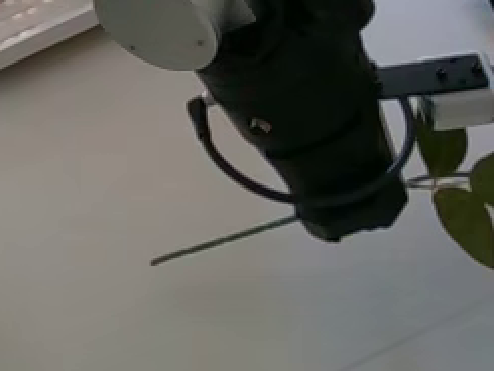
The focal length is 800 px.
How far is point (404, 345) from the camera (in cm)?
50.9
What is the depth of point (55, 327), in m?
0.599
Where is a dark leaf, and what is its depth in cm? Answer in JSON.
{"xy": [466, 220], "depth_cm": 48.8}
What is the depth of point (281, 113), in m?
0.413
